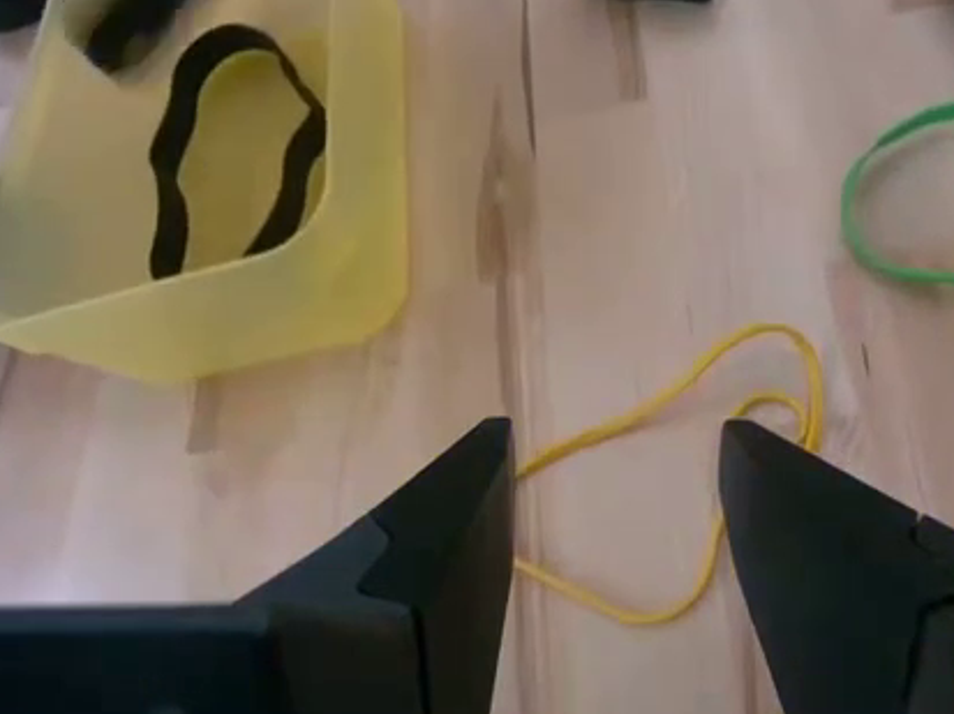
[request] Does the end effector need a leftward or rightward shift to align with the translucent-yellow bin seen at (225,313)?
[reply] left
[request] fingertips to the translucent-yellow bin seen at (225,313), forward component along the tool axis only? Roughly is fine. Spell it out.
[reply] four inches
